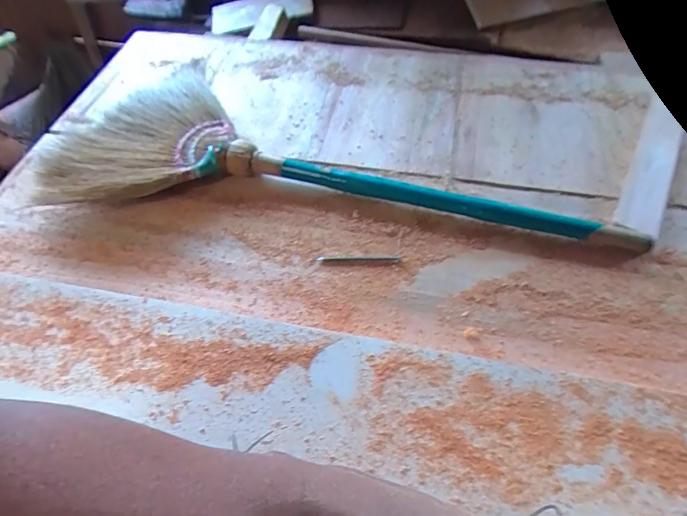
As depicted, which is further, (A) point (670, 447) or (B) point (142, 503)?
(A) point (670, 447)

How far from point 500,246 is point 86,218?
0.533 meters

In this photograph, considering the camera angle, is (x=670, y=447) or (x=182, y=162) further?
(x=182, y=162)

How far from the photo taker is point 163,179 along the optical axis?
1.682 ft

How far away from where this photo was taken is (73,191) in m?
0.487

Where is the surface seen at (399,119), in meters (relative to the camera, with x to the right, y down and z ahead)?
(0.086, -0.212, 0.616)

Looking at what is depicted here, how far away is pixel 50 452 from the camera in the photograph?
17.8 centimetres

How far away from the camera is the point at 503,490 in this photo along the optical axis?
340mm

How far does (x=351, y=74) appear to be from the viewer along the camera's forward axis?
0.687 m

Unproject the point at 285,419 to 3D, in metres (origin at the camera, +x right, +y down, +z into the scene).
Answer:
(-0.055, 0.151, 0.377)

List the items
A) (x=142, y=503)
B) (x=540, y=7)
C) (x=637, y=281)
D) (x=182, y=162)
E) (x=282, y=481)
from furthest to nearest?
(x=540, y=7) > (x=182, y=162) > (x=637, y=281) > (x=282, y=481) > (x=142, y=503)

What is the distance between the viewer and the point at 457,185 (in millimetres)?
540

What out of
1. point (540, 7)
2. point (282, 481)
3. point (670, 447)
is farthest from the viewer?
point (540, 7)

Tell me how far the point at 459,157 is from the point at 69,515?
552 millimetres

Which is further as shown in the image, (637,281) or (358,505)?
(637,281)

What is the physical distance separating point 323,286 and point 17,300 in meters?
0.342

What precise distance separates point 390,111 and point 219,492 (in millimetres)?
561

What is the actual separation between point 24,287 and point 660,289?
0.719 m

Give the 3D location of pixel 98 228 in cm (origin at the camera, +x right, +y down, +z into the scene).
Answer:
(-31.7, -3.9, 52.1)

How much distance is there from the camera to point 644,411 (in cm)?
36.7

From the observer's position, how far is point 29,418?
0.616ft

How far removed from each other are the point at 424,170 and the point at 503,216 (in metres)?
0.126

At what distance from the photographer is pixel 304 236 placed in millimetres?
513
